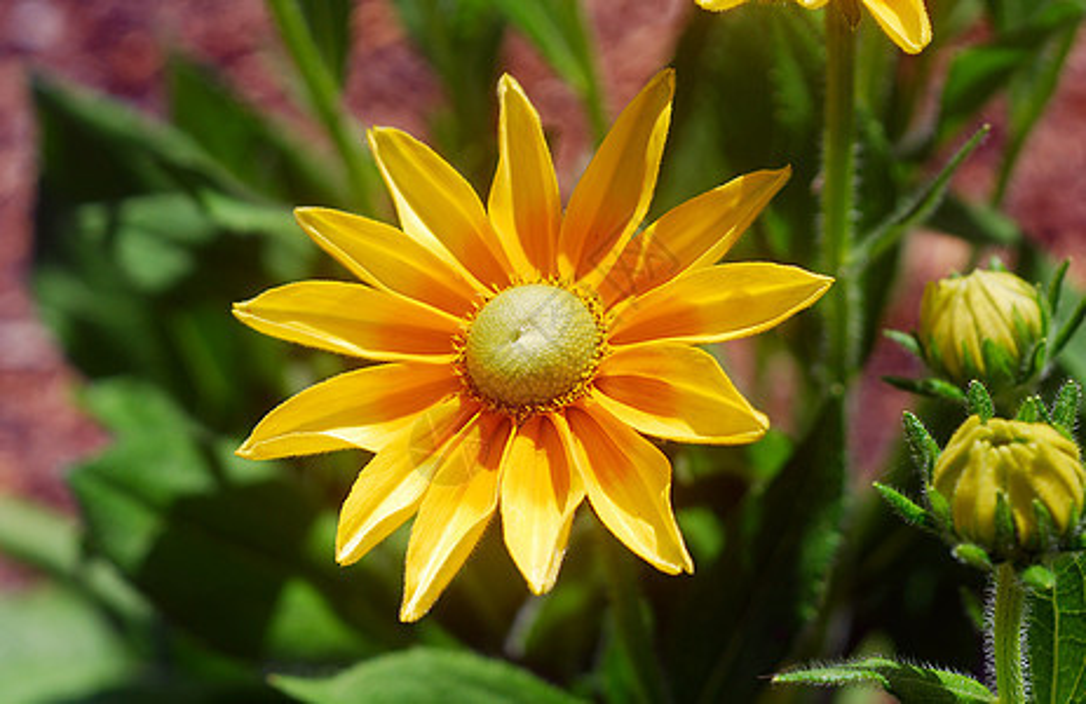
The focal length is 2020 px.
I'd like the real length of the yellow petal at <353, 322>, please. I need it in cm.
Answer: roughly 3 centimetres
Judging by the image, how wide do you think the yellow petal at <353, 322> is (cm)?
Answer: roughly 1 centimetre
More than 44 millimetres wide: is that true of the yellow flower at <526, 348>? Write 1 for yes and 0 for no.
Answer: 1
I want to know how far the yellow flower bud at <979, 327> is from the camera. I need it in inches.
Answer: roughly 11 inches
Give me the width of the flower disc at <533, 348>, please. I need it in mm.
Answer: roughly 20 millimetres
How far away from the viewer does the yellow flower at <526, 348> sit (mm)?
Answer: roughly 287 millimetres
